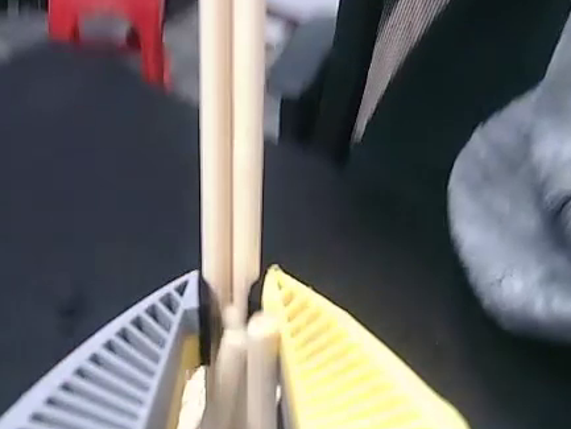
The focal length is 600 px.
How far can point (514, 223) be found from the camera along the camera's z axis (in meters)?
0.348

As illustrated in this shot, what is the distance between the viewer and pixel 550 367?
356mm

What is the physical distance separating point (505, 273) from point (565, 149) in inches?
2.78

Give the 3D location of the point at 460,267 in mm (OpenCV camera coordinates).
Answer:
(113, 34, 397)

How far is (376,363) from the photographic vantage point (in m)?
0.099

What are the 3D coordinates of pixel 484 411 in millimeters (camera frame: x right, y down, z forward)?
(103, 102, 326)

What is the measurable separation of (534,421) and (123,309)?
22.4 cm

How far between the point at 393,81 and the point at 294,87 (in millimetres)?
175

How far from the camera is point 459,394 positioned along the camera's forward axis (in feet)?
1.083

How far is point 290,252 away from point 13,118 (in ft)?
0.711

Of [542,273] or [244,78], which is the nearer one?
[244,78]

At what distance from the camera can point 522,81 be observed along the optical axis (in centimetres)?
39.8

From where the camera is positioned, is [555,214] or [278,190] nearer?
[555,214]

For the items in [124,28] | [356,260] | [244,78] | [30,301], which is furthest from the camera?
[124,28]

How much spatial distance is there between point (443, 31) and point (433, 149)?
9.5 cm

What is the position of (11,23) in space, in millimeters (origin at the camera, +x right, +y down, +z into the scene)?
(-787, -548, 1655)

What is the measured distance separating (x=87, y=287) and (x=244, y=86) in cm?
24.4

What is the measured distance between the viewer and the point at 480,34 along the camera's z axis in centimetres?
41.1

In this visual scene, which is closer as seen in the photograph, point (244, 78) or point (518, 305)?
point (244, 78)

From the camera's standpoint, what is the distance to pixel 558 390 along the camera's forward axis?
0.346 meters

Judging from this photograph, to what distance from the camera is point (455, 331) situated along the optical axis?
359mm

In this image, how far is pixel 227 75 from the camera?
11.3 cm

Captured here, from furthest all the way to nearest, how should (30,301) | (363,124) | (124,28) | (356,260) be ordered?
(124,28), (363,124), (356,260), (30,301)
